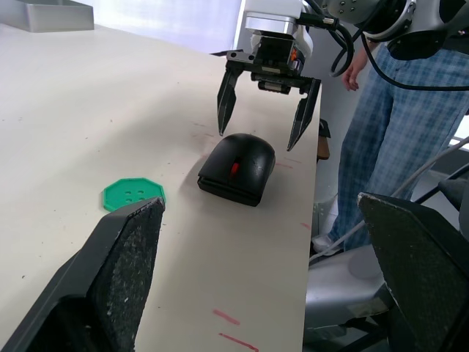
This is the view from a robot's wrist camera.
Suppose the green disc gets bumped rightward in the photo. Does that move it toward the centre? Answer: Yes
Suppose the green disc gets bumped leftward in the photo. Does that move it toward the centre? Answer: No
